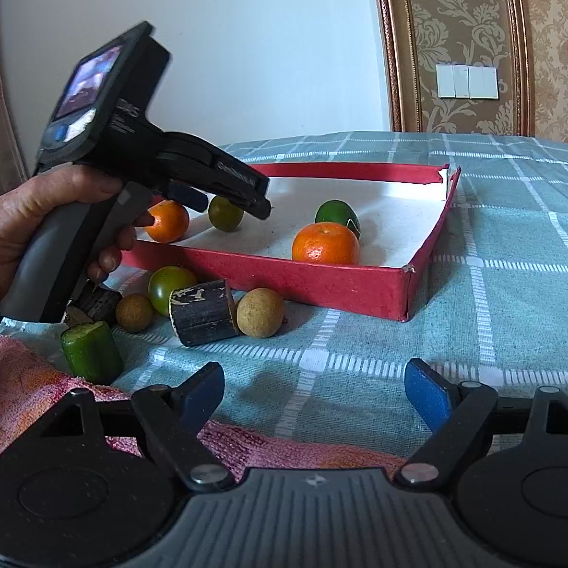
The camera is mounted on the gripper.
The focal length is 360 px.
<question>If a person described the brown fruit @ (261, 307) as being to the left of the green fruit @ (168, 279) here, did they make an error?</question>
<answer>yes</answer>
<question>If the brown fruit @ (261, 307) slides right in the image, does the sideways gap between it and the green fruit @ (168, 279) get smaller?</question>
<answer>no</answer>
